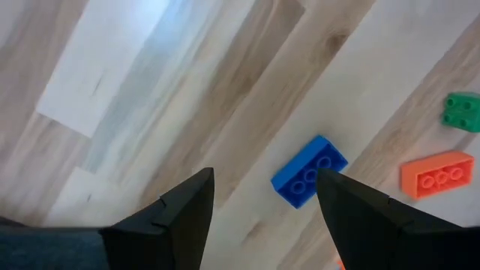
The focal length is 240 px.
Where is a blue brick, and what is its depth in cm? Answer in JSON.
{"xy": [309, 172], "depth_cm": 21.7}
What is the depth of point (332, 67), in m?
0.208
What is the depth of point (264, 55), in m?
0.196
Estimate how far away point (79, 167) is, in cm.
20.5
